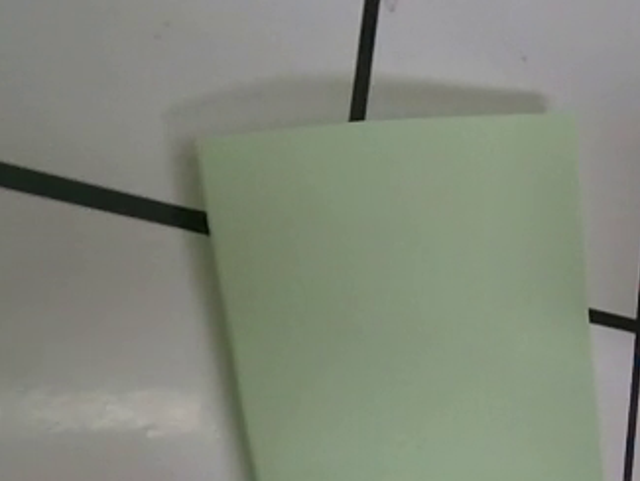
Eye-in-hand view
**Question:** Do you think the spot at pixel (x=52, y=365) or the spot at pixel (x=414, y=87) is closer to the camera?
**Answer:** The spot at pixel (x=52, y=365).

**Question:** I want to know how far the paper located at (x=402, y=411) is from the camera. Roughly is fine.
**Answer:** 16 cm.

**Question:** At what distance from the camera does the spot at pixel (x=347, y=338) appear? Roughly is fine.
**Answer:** 15 cm.

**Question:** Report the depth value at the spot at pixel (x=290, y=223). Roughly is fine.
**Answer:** 15 cm.

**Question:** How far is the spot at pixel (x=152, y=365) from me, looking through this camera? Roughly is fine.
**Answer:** 13 cm.

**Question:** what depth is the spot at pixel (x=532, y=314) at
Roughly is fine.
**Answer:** 18 cm.

